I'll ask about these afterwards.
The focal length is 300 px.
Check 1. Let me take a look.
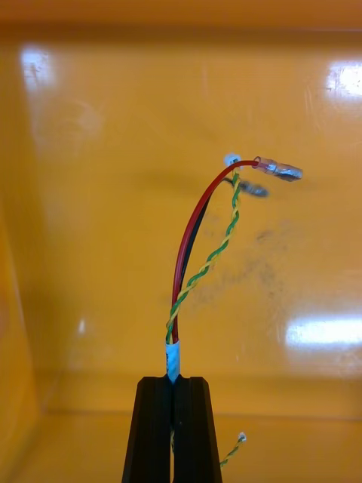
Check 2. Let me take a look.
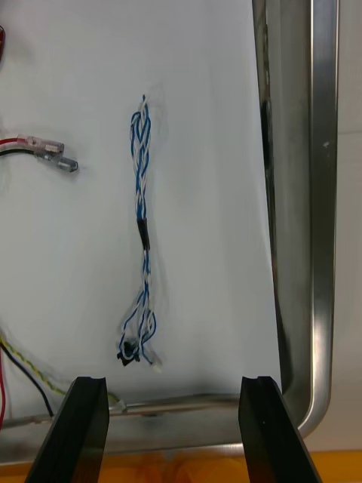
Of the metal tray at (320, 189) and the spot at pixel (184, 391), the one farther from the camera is the spot at pixel (184, 391).
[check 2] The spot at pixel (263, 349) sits 18 centimeters from the camera.
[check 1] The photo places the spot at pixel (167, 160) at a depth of 17 centimeters.
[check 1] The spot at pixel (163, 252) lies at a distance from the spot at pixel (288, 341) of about 11 centimeters.
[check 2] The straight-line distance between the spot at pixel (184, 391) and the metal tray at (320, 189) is 15 centimeters.
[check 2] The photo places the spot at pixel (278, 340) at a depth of 18 centimeters.
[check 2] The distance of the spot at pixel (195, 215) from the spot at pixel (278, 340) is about 9 centimeters.
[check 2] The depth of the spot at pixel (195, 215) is 16 centimeters.
